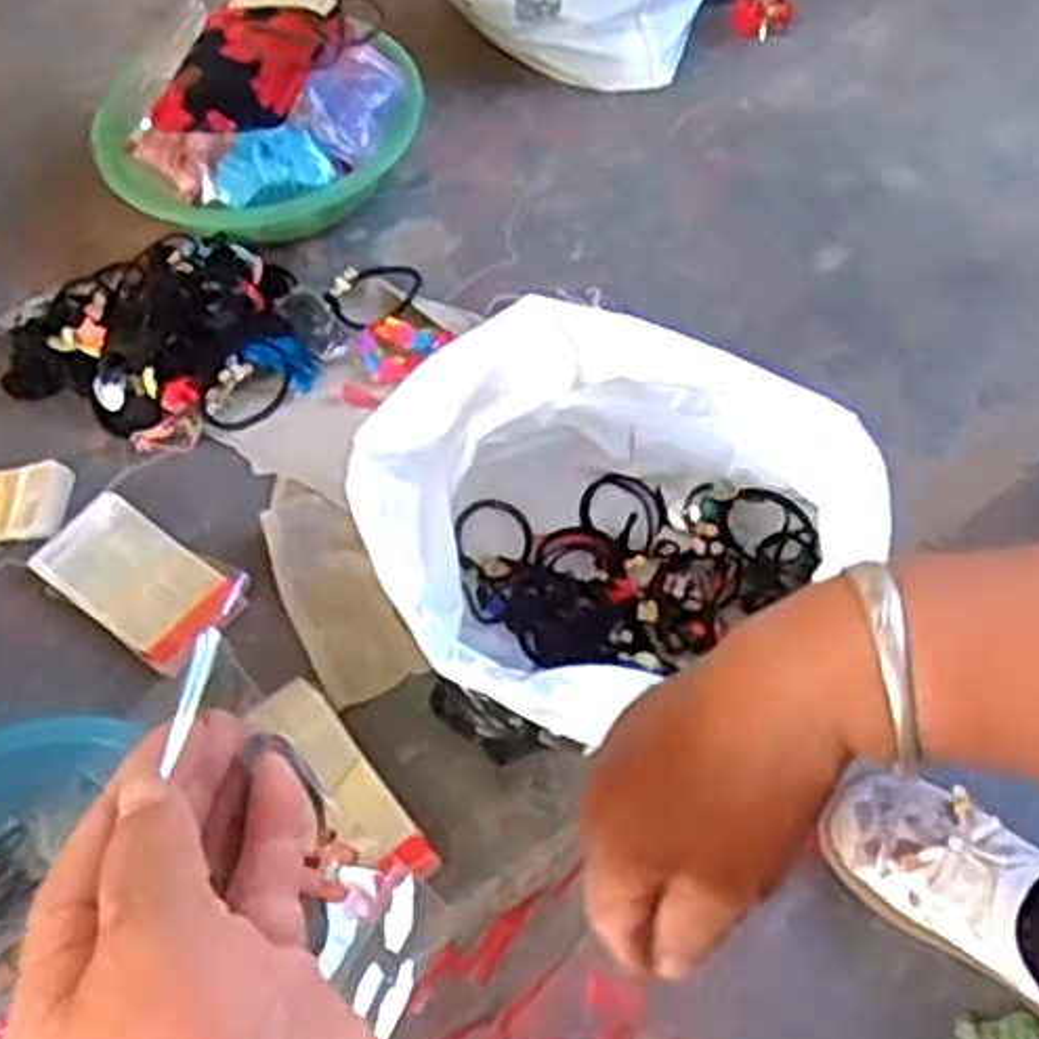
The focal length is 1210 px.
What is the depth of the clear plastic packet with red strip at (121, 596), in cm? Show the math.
Opposite edges: (79, 514), (223, 626)
True span ≈ 11.0 cm
Span in the image = √((223 - 79)² + (626 - 514)²) = 182 px
Depth = focal length × true span / span in the image = 1210 × 11.0 / 182 = 73.1 cm
